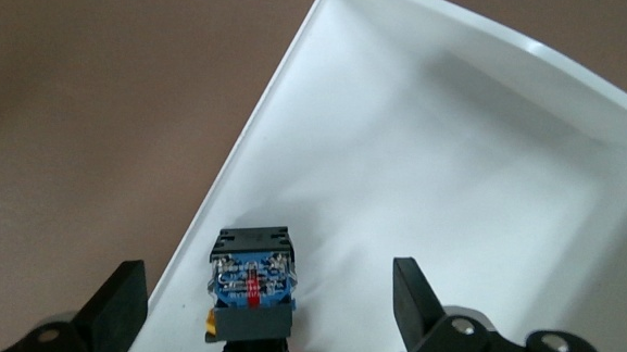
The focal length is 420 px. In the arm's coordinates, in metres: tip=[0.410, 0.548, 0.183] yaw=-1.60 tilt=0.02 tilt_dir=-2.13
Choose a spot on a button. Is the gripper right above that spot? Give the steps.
Button: pixel (253, 283)
Spot straight below the gripper: (270, 247)
Gap right in the image ~ -0.008 m
Gap up in the image ~ -0.014 m
Image right, in the arm's axes = (cos(yaw), sin(yaw)) = (cos(-1.60), sin(-1.60)) = (-0.029, -1.000)
Image up, in the arm's axes = (-sin(yaw), cos(yaw)) = (1.000, -0.029)
Move = gap right * image right + gap up * image up = -0.008 * (-0.029, -1.000) + (-0.014) * (1.000, -0.029) = (-0.014, 0.008) m
New position = tip + move = (0.410, 0.548) + (-0.014, 0.008) = (0.396, 0.556) m
Length of the move = sqrt((-0.014)**2 + 0.008**2) = 0.016 m
Lined up (within 0.02 m)? 0.016 < 0.02, so yes
